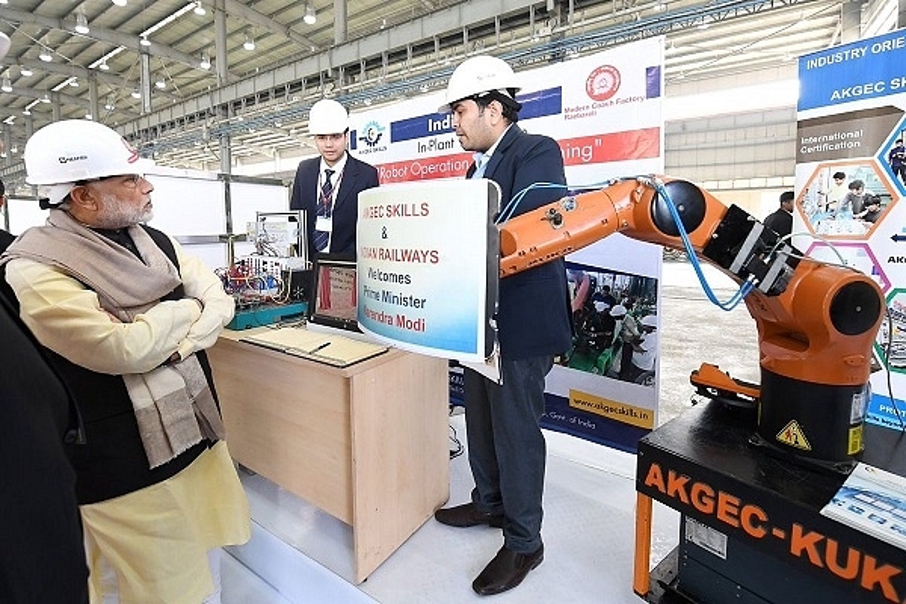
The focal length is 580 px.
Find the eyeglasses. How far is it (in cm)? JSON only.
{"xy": [121, 177], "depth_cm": 144.0}
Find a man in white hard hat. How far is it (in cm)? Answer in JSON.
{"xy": [517, 328], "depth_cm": 163.9}
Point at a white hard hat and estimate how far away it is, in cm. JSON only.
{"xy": [77, 156], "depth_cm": 136.4}
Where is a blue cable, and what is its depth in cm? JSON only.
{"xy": [696, 263], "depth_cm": 132.5}
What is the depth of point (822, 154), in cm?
249.2
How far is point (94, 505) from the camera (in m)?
1.41
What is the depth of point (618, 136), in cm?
254.3
